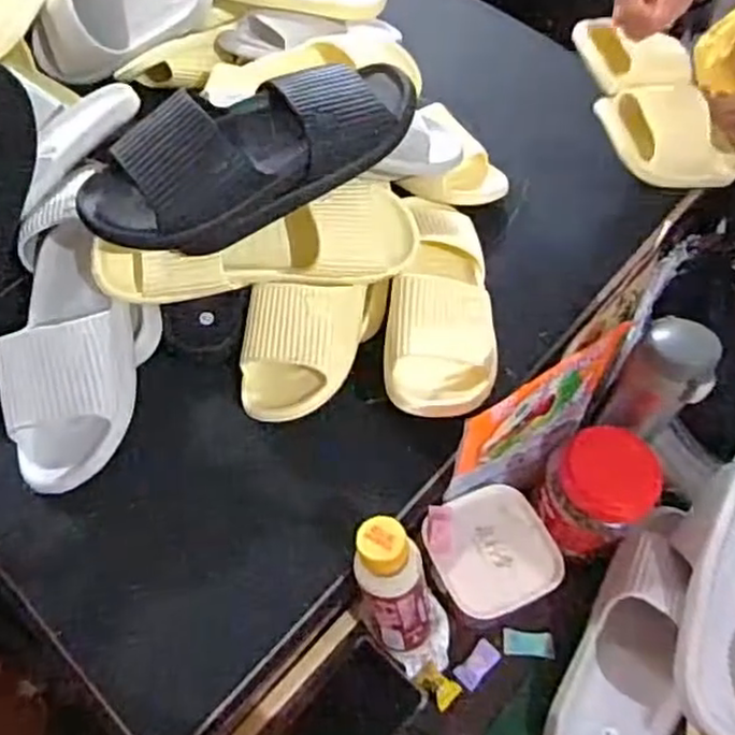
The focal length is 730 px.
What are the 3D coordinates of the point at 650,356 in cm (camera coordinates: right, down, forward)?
(25.1, -1.3, 66.7)

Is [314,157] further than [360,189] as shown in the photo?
No

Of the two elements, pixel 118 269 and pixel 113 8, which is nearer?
pixel 118 269

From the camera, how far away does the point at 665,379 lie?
2.176ft

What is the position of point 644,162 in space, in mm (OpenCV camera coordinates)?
(296, -224, 786)

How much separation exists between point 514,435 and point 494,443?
0.033 m

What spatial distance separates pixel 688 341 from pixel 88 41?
29.90 inches

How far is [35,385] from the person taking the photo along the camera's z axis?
639 millimetres

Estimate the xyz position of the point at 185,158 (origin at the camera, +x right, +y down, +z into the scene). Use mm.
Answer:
(-150, -172, 576)

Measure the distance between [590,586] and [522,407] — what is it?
0.687 ft

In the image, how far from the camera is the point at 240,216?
614mm

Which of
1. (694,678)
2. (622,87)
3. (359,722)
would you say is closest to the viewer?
(694,678)

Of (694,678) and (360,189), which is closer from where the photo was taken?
(694,678)

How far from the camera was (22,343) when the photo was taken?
0.634 metres

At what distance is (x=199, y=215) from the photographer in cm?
58.8

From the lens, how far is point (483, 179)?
85.4 centimetres

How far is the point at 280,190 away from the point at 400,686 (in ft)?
1.501

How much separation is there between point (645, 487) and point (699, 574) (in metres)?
0.081

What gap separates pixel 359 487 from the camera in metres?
0.701

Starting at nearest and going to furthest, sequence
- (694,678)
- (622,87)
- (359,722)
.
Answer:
(694,678) → (359,722) → (622,87)

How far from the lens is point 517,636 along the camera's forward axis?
735 mm

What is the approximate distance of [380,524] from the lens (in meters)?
0.599

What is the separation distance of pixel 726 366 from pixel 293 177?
54.9cm
